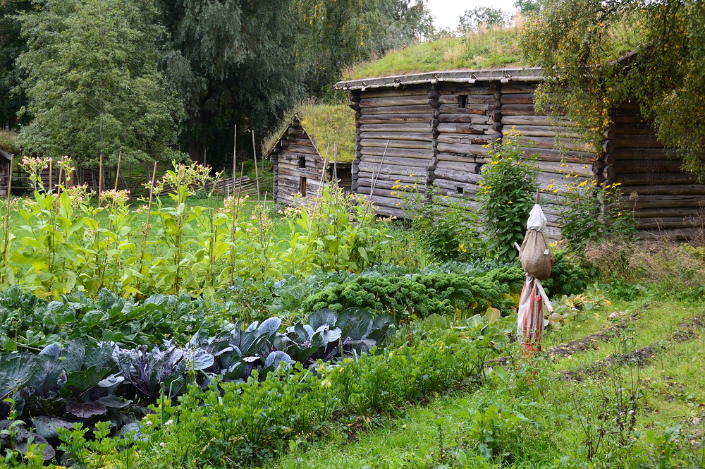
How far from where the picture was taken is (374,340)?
504 centimetres

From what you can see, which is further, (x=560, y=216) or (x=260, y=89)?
(x=260, y=89)

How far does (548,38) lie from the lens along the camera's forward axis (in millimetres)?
9664

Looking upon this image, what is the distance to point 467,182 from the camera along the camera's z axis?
15055 mm

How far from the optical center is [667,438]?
9.94ft

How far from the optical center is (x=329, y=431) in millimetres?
3742

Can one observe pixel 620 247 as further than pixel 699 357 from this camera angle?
Yes

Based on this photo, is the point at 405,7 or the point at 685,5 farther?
the point at 405,7

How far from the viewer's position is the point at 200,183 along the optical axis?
608 centimetres

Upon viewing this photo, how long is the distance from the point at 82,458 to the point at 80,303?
6.84ft

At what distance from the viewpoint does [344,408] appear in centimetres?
401

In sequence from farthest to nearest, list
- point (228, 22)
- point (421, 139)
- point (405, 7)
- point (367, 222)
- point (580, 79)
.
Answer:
point (405, 7), point (228, 22), point (421, 139), point (580, 79), point (367, 222)

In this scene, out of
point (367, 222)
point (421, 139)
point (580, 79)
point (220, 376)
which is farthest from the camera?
point (421, 139)

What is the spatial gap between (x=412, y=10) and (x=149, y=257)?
1179 inches

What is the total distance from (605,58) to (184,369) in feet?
27.5

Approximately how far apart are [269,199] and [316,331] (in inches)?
923

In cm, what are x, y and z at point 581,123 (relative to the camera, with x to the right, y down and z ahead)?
(366, -178, 980)

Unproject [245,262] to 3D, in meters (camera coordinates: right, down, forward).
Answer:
(-1.16, 0.30, 6.67)

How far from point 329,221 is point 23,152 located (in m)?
20.4

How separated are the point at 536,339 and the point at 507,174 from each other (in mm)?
3538

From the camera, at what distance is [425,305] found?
609 cm

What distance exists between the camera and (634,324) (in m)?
6.59

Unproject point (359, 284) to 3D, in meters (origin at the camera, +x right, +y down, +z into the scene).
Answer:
(0.07, 0.47, 5.73)
